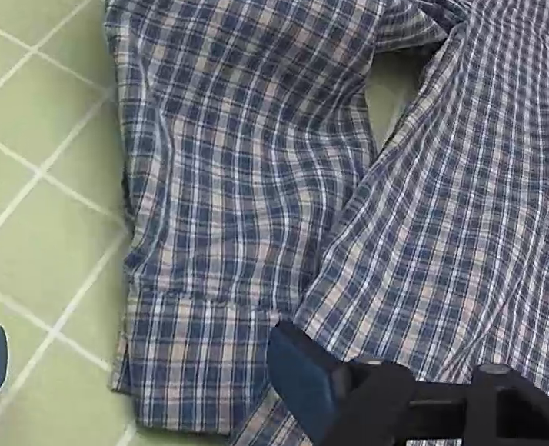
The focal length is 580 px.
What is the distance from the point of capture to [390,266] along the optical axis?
232 millimetres

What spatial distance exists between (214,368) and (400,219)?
0.346ft

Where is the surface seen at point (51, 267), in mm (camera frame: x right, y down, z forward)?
(-76, 16, 186)

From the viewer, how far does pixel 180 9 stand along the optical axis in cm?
21.3

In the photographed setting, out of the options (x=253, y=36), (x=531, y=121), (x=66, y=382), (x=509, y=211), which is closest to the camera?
(x=66, y=382)

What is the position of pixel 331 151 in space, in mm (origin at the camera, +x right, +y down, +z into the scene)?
(25, -30, 249)

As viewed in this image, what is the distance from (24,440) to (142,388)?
41 mm

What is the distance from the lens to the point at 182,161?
215mm

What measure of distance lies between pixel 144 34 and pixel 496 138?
7.74 inches

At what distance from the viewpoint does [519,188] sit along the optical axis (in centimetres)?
29.0

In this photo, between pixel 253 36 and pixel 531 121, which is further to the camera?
pixel 531 121

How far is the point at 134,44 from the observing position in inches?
8.10

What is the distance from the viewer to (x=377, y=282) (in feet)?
0.737

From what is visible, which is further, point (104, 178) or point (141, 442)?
point (104, 178)

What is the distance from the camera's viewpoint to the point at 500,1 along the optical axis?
1.236 feet

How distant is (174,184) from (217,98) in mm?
44

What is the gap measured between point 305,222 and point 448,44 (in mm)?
137

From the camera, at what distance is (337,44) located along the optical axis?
0.235 m

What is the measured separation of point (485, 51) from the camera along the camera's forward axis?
0.337 m

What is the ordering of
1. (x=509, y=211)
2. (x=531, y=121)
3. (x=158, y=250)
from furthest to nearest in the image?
(x=531, y=121)
(x=509, y=211)
(x=158, y=250)

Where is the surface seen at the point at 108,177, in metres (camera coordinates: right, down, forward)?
(-0.062, -0.017, 0.210)

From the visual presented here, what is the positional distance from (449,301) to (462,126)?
105 millimetres
